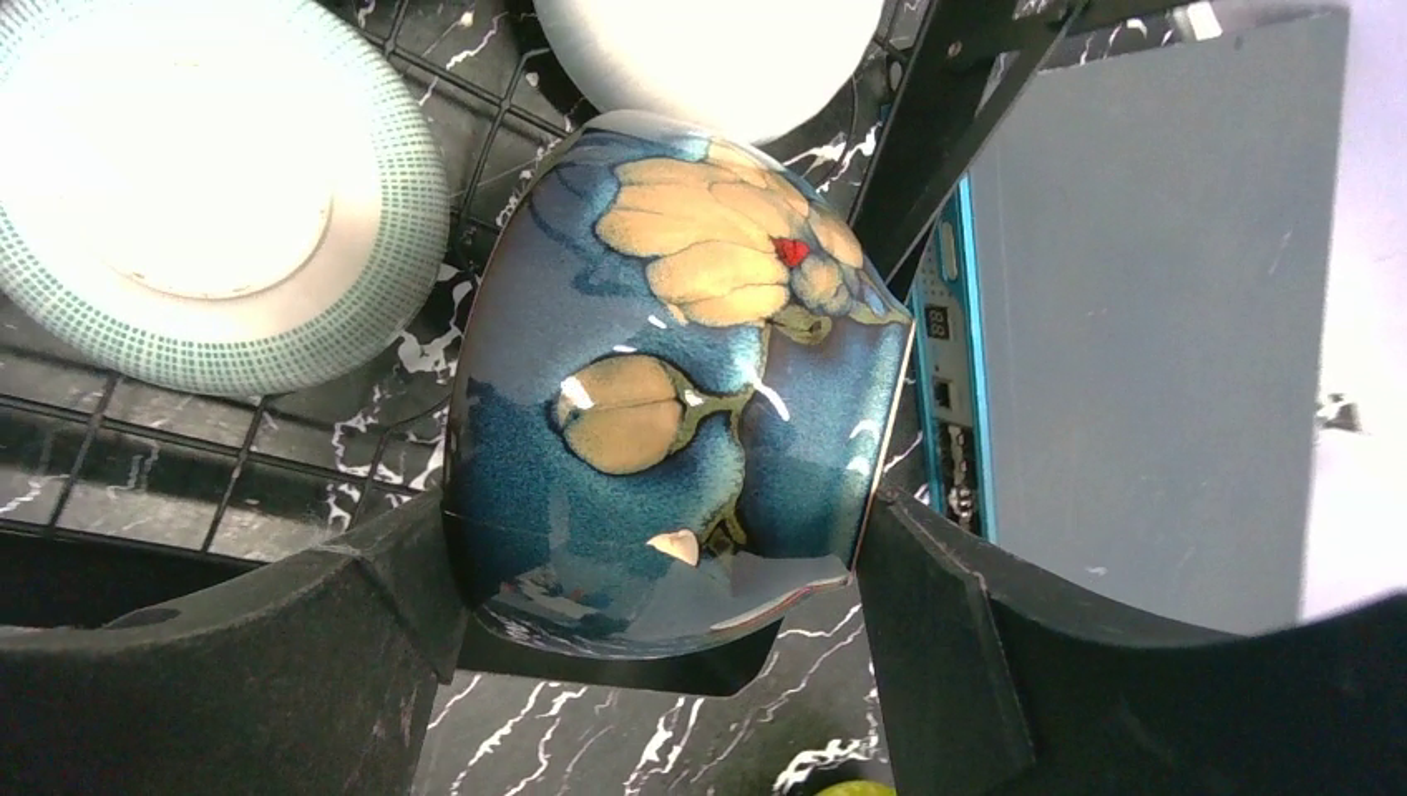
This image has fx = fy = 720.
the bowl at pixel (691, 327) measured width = 0.07 metres
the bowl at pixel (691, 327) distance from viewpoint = 0.11 metres
